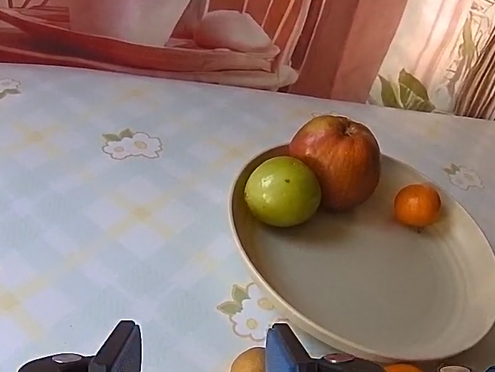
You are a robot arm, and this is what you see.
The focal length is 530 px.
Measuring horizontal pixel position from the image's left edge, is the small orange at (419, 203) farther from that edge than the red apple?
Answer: Yes
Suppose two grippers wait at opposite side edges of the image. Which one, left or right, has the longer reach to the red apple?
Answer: Left
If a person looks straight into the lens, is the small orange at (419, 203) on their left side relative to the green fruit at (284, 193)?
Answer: Yes
